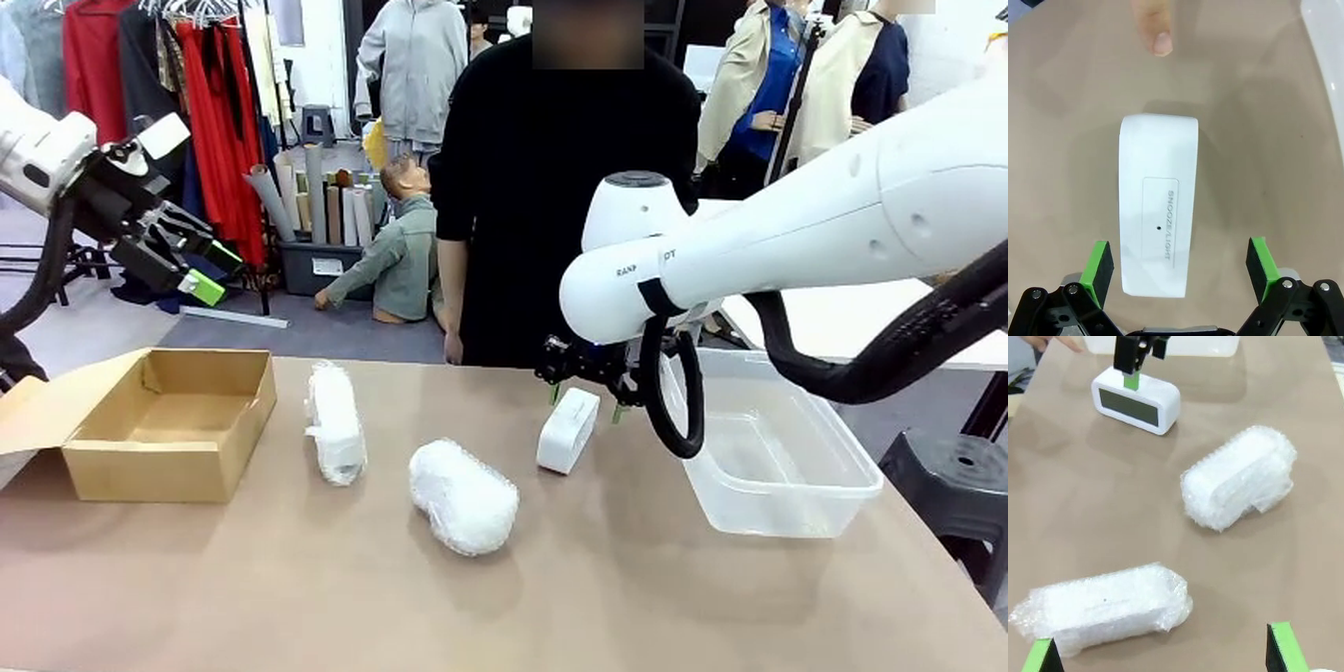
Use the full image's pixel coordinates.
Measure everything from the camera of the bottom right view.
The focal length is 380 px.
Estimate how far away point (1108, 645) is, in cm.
43.2
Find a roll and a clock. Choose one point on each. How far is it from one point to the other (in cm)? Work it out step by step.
Roll: at (1101, 607), depth ≈ 37.3 cm
Clock: at (1134, 398), depth ≈ 53.8 cm
Offset across the image ≈ 27.5 cm
Depth offset = 53.8 − 37.3 = 16.5 cm
Distance = √(offset across the image² + depth offset²) = √(27.5² + 16.5²) = 32.1 cm
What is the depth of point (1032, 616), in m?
0.363
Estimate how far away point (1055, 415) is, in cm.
61.8
